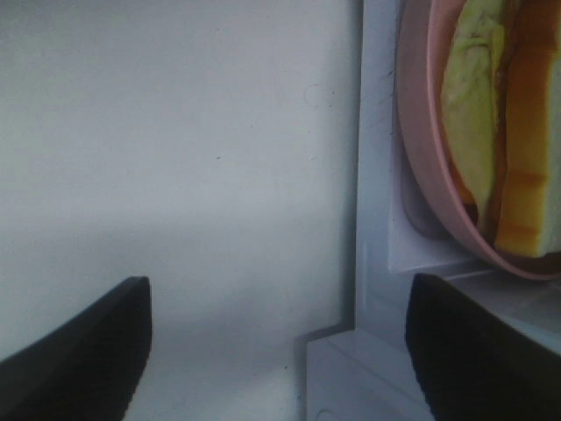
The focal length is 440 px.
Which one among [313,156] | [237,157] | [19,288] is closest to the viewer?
[19,288]

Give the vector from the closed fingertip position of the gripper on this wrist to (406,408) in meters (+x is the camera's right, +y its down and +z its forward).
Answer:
(0.053, 0.059, 0.066)

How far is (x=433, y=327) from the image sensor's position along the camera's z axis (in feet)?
0.34

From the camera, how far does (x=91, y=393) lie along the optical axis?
0.08 m

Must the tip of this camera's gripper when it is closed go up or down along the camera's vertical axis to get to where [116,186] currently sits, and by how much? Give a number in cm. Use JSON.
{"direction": "up", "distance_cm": 3.5}

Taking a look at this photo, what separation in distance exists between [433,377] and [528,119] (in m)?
0.15

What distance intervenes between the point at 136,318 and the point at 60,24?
0.15 metres

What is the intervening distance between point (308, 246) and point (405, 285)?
0.07 meters

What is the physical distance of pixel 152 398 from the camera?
0.23 metres

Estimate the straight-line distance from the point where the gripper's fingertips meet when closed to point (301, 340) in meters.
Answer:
0.17

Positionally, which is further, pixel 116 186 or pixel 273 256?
pixel 273 256

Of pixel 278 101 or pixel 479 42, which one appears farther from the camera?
pixel 278 101

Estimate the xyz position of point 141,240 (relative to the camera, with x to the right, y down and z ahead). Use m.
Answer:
(-0.070, 0.024, 0.220)

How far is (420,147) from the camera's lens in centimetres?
20.9

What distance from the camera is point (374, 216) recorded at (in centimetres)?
23.8

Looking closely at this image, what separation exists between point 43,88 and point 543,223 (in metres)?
0.23

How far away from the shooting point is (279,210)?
257mm

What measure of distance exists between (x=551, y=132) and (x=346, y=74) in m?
0.12

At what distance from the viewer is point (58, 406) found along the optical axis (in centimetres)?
7.1

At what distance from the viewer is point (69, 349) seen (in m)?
0.08

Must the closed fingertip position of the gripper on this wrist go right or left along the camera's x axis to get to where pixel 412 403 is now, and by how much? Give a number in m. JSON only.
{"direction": "right", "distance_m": 0.055}

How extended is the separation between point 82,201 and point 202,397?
12.6 cm

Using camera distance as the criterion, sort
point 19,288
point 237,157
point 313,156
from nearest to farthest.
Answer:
1. point 19,288
2. point 237,157
3. point 313,156

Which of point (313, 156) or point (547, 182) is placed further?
point (313, 156)

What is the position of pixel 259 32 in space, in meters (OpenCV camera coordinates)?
(-0.012, -0.089, 0.241)

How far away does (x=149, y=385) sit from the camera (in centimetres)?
22.9

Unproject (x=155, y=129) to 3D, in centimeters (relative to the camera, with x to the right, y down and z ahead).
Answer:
(-6.2, -3.2, 21.9)
